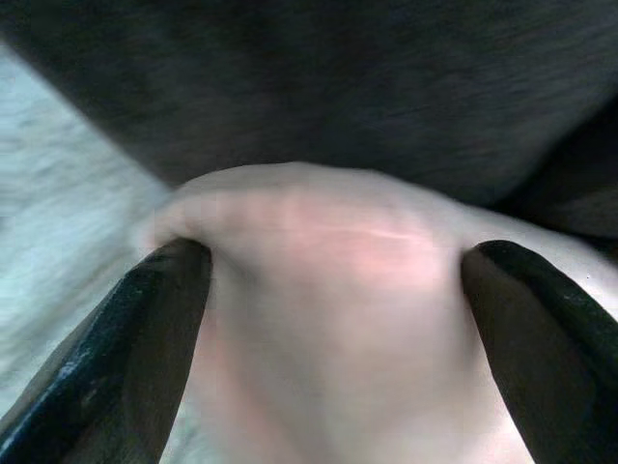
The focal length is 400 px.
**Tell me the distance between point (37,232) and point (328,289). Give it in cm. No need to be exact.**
45

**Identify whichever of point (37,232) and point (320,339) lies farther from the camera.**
point (37,232)

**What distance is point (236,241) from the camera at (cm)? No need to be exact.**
9

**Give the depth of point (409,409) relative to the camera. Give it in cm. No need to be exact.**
10

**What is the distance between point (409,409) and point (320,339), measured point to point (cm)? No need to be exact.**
3

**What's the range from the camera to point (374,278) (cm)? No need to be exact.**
9

